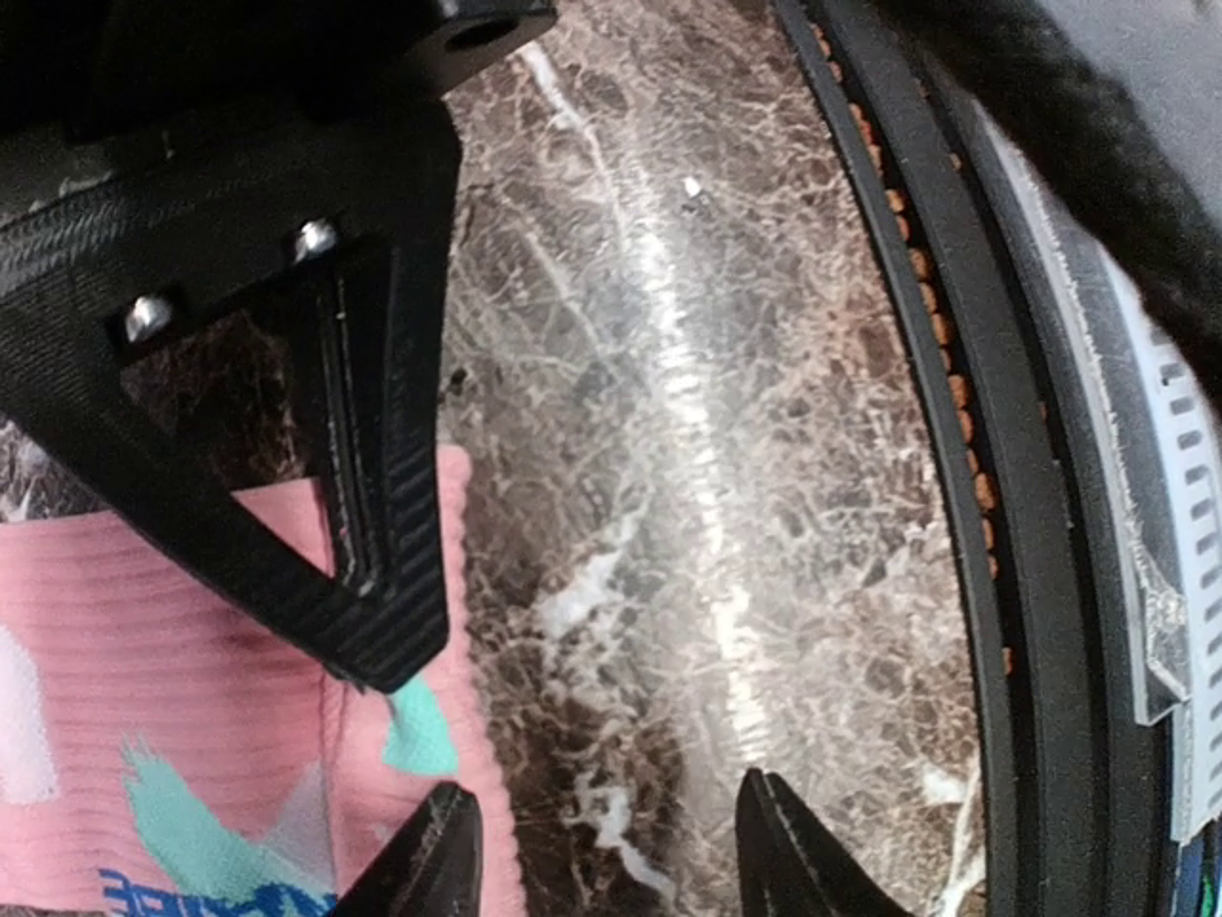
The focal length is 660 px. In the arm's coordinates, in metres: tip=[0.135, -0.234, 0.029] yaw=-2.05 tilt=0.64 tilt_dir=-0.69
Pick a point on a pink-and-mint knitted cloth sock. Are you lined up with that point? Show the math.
Pink-and-mint knitted cloth sock: pixel (193, 772)
Going straight down, the gripper lands at: (594, 777)
Gap right in the picture ≈ -0.075 m
Gap up in the picture ≈ -0.001 m
Picture right, in the arm's axes = (cos(yaw), sin(yaw)) = (cos(-2.05), sin(-2.05)) = (-0.461, -0.887)
Picture up, in the arm's axes = (-sin(yaw), cos(yaw)) = (0.887, -0.461)
Move = gap right * picture right + gap up * picture up = -0.075 * (-0.461, -0.887) + (-0.001) * (0.887, -0.461) = (0.034, 0.067) m
New position = tip + move = (0.135, -0.234) + (0.034, 0.067) = (0.169, -0.167) m
Length of the move = sqrt(0.034^2 + 0.067^2) = 0.075 m
Lined up (within 0.02 m)? 0.075 >= 0.02, so no
